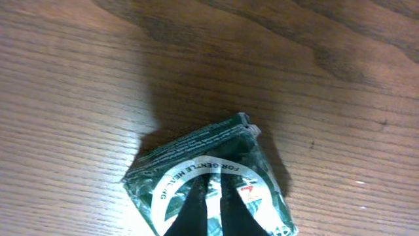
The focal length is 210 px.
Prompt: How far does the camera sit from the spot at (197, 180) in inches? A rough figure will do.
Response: The spot at (197, 180) sits about 4 in away.

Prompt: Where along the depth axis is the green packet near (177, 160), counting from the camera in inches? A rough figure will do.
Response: Close to 4 in.

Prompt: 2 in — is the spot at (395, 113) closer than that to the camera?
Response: no

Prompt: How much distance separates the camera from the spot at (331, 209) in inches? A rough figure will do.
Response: It's roughly 5 in from the lens.

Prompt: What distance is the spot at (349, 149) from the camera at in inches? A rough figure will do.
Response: Somewhere near 5 in.

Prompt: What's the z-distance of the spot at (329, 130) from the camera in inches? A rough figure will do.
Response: Around 4 in.

